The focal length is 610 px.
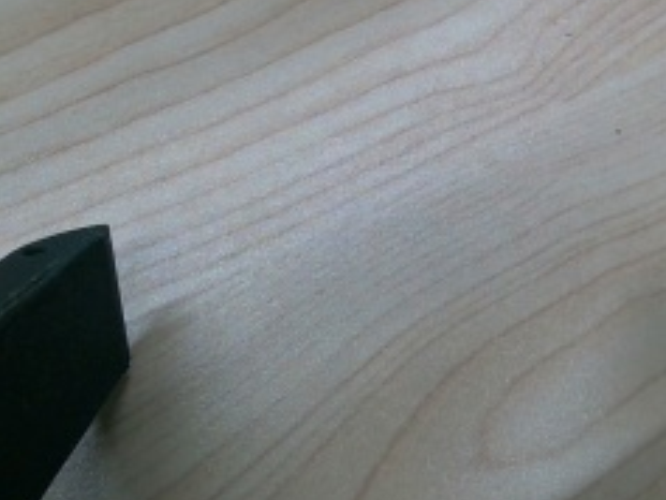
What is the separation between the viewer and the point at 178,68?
0.525ft

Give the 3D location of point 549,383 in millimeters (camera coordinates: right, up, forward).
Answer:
(47, -29, 130)

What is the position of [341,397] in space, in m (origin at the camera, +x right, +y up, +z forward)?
(0.002, -0.031, 0.130)

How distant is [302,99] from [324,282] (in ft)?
0.160

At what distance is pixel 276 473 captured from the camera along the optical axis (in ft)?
0.411

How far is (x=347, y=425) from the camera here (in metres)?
0.128

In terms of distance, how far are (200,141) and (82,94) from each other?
3.4cm

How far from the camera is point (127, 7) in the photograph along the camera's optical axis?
0.168m

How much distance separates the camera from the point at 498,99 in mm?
154

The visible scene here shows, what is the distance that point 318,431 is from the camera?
12.8 centimetres

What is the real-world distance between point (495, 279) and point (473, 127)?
40mm

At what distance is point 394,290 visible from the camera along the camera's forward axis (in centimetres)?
13.8

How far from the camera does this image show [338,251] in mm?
141

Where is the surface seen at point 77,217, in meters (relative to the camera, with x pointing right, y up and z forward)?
(-0.059, 0.008, 0.146)

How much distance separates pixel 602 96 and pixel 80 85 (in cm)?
13.4

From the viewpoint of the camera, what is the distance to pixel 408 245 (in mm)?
141

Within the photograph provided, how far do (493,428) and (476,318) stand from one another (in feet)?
0.078

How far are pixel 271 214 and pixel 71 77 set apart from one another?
0.065m
